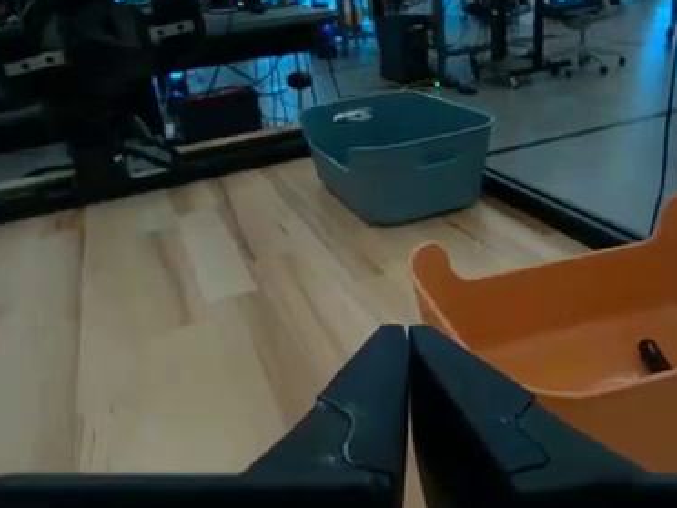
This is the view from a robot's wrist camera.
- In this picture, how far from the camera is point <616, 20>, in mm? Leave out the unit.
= 5164
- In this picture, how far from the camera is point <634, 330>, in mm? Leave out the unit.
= 357
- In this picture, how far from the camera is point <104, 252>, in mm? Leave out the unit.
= 566
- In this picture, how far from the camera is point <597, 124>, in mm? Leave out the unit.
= 3622
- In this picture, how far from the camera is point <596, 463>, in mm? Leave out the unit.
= 59
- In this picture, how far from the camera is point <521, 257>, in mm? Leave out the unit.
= 461
